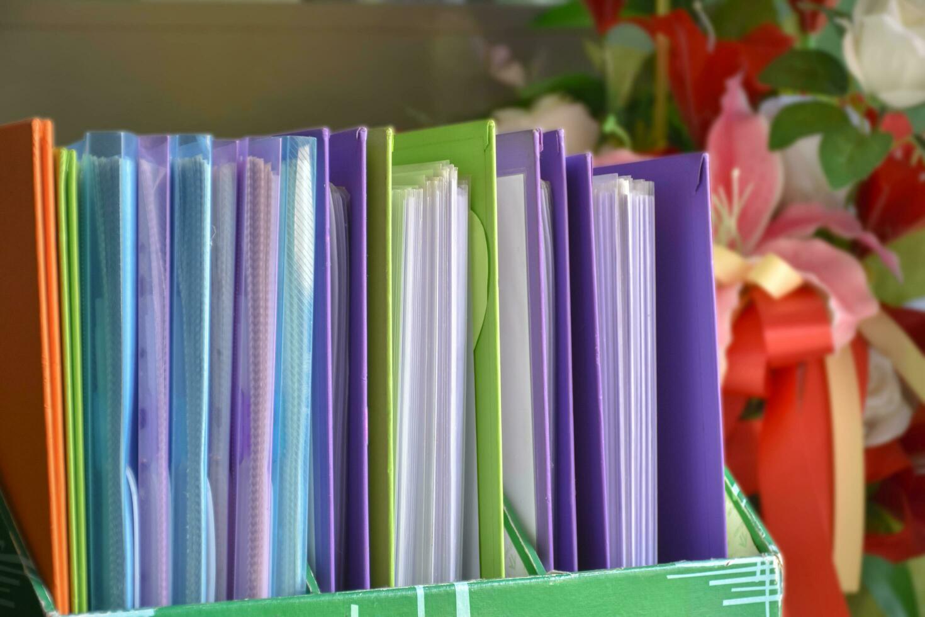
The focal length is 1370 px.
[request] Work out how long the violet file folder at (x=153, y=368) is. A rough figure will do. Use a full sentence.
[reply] At its longest, the violet file folder at (x=153, y=368) measures roughly 28 cm.
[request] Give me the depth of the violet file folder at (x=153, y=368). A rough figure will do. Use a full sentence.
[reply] In this image, the depth of the violet file folder at (x=153, y=368) is roughly 81 cm.
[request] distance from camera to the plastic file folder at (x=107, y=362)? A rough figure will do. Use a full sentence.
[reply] From the lens, the plastic file folder at (x=107, y=362) is about 81 cm away.
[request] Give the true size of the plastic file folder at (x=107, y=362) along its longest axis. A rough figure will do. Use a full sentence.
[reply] The physical length of the plastic file folder at (x=107, y=362) comes to roughly 28 cm.
